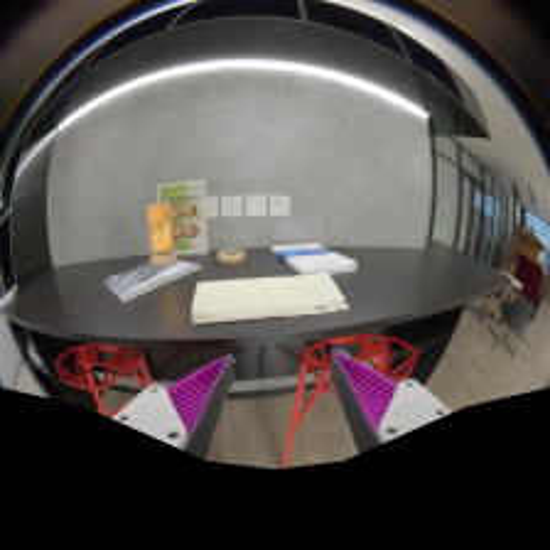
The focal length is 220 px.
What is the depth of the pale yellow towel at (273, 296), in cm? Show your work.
Physical size: about 34.6 cm
Edges: (193, 304), (337, 290)
Size in the image = sqrt((337 - 193)^2 + (304 - 290)^2) = 145 px
Depth = focal length * physical size / size in the image = 220 * 34.6 / 145 = 52.5 cm
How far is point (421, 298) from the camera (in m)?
0.526
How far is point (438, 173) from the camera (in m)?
2.880
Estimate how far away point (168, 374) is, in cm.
120.8
